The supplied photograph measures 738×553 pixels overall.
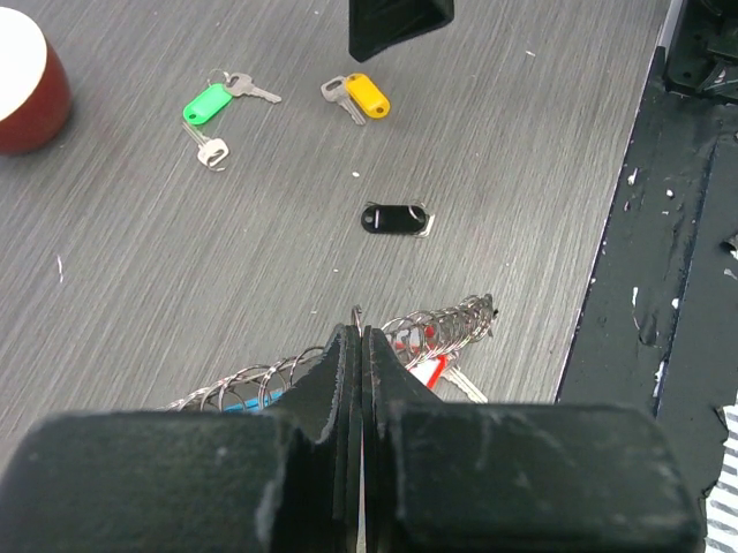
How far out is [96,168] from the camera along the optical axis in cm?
37.1

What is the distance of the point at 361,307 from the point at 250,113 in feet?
0.63

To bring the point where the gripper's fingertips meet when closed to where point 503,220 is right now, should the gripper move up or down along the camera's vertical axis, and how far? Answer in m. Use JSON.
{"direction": "up", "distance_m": 0.062}

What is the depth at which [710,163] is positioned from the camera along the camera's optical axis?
0.34 m

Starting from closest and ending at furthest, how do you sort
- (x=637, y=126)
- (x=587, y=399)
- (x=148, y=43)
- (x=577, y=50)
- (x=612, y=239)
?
(x=587, y=399)
(x=612, y=239)
(x=637, y=126)
(x=577, y=50)
(x=148, y=43)

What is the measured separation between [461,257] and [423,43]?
7.86 inches

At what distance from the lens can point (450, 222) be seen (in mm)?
338

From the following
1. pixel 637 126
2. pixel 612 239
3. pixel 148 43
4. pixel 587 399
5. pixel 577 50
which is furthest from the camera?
pixel 148 43

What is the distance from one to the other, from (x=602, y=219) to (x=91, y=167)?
407mm

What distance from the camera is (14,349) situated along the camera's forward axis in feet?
1.07

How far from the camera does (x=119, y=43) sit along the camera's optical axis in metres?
0.41

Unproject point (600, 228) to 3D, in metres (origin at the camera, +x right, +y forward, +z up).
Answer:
(0.169, 0.331, 0.037)

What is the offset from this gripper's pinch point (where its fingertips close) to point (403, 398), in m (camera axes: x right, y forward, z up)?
(0.010, -0.064, -0.004)

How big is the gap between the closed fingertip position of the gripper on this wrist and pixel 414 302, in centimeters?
17.5

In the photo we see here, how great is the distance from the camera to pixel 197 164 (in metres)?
0.37

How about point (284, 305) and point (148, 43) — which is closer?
point (284, 305)

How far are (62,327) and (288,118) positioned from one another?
0.24 meters

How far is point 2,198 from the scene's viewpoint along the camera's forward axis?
1.203 feet

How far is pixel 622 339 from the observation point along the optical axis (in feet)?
1.00

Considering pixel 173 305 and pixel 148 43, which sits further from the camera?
pixel 148 43

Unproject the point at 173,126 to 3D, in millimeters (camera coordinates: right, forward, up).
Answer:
(-166, 379, 129)

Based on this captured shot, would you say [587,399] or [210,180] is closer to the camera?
[587,399]

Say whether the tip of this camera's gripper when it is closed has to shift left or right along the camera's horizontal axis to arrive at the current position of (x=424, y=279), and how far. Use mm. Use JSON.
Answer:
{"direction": "right", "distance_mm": 43}

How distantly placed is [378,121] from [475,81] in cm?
8.9

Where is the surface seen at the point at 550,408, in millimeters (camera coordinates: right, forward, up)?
(14, 35, -10)

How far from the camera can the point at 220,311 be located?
0.33 m

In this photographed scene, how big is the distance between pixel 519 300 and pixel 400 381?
0.24m
